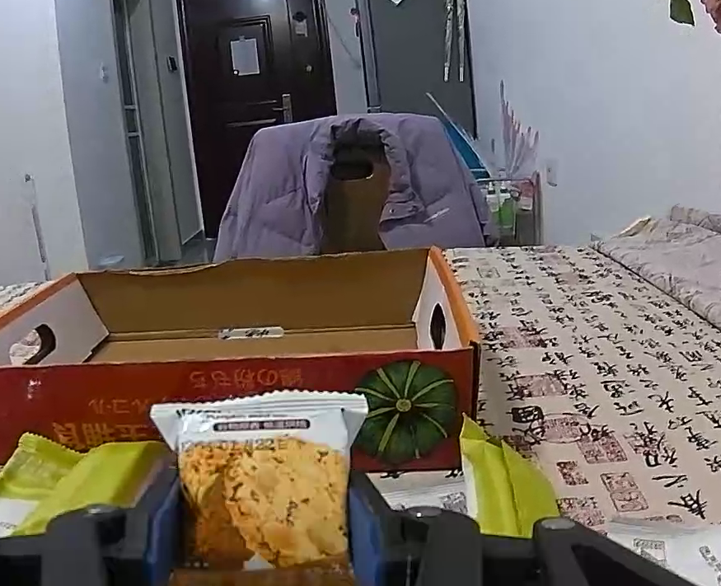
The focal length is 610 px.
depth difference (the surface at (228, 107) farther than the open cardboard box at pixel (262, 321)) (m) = 4.2
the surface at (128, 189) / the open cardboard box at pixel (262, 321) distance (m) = 3.3
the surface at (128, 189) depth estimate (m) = 3.5
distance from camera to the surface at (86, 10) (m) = 2.9
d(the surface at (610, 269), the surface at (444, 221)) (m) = 0.7
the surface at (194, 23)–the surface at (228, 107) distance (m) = 0.8
